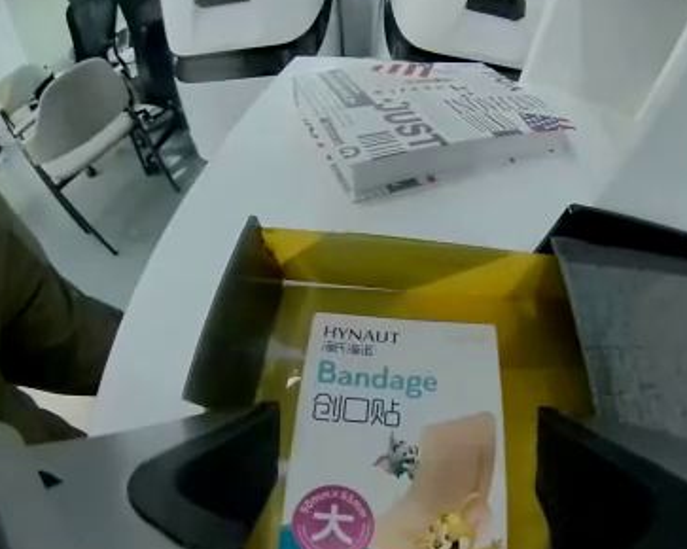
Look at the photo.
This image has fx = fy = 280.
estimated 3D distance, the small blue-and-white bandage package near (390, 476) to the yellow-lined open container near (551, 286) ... 122 mm.
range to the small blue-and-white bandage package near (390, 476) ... 96 mm.
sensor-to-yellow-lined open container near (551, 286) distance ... 126 mm.
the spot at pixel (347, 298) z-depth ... 158 mm.
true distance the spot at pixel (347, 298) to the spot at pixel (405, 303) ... 32 mm.
